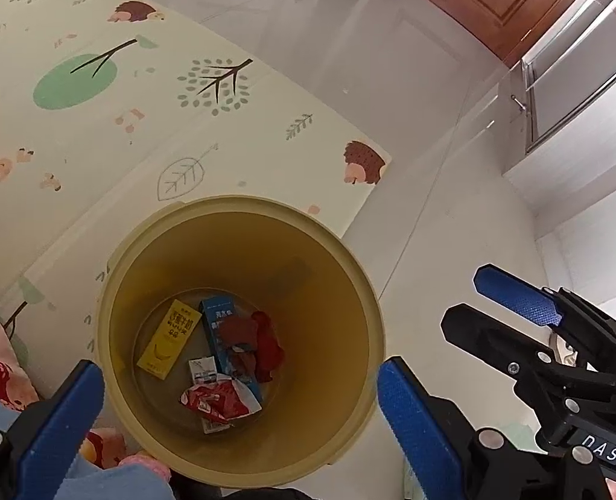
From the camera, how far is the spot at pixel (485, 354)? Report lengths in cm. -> About 14 cm
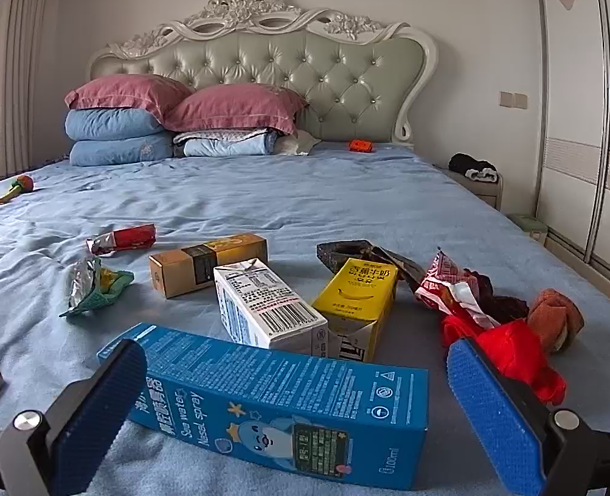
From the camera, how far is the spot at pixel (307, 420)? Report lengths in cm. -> About 15 cm
